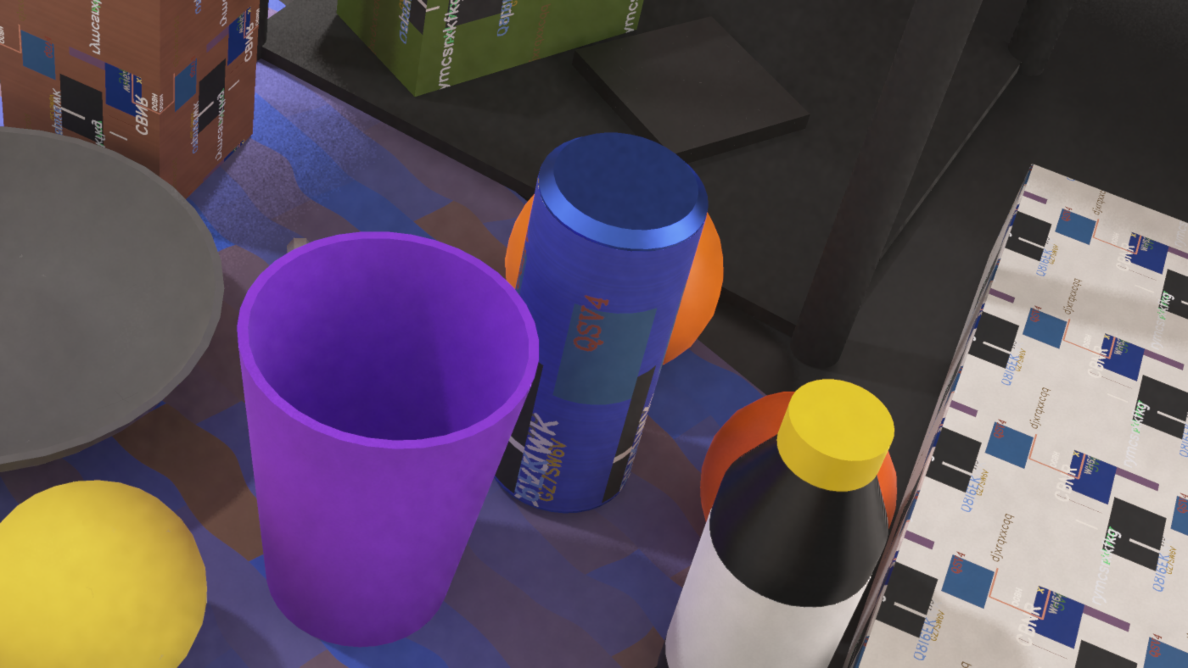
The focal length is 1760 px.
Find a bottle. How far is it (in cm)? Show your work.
Pixel: (788, 539)
Endpoints: (711, 510), (873, 568)
Apparent span = √((873 - 711)² + (568 - 510)²) = 172 px
Physical span ≈ 4.9 cm
Distance = focal length × physical span / apparent span = 1760 × 4.9 / 172 = 50.1 cm
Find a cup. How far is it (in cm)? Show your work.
Pixel: (378, 375)
Endpoints: (375, 231), (422, 626)
Apparent span = √((422 - 375)² + (626 - 231)²) = 398 px
Physical span ≈ 13.0 cm
Distance = focal length × physical span / apparent span = 1760 × 13.0 / 398 = 57.5 cm
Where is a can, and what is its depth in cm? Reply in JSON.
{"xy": [598, 312], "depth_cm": 54.0}
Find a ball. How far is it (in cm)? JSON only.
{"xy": [98, 581], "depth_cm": 48.8}
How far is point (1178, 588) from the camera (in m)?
0.570
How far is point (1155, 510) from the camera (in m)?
0.593
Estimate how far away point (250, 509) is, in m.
0.592
